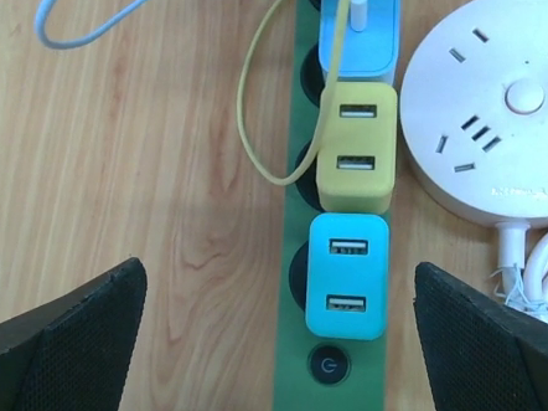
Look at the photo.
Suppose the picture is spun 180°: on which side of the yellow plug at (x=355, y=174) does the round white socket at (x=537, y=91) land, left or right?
left

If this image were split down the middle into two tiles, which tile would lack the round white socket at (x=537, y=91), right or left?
left

